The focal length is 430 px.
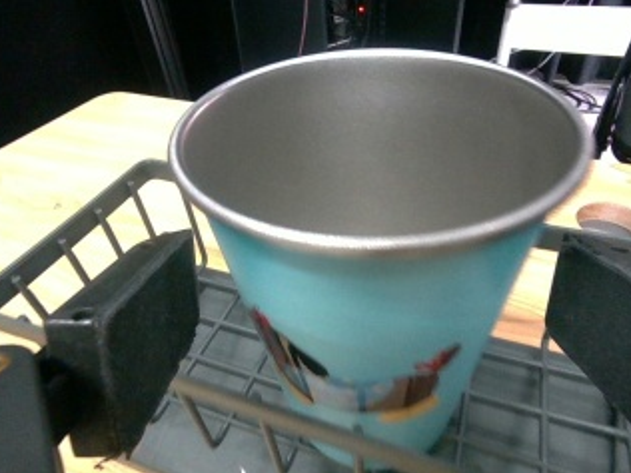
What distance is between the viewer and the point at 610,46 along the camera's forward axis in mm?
1382

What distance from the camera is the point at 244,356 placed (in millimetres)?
220

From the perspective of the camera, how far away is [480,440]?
0.556ft

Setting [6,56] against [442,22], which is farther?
[442,22]

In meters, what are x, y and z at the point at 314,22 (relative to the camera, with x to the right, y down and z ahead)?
(-0.002, -0.684, 1.383)

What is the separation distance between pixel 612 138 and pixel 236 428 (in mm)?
788

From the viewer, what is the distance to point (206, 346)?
0.23m

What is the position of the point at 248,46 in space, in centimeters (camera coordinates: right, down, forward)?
(-18.8, -53.7, 122.7)

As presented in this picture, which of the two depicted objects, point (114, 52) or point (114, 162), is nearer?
point (114, 162)

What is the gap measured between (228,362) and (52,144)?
364mm

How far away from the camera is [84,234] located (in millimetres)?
175

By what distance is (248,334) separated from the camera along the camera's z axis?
228 mm

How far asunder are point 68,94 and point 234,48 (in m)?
0.47

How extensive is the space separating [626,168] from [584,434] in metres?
0.27

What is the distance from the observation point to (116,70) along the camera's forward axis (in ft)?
4.31

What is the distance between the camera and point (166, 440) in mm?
192

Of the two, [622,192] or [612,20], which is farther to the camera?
[612,20]

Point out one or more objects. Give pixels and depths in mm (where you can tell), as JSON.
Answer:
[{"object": "dark wire basket", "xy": [76, 244]}, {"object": "teal metal cup", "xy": [376, 296]}, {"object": "round grommet", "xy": [618, 216], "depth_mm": 300}]
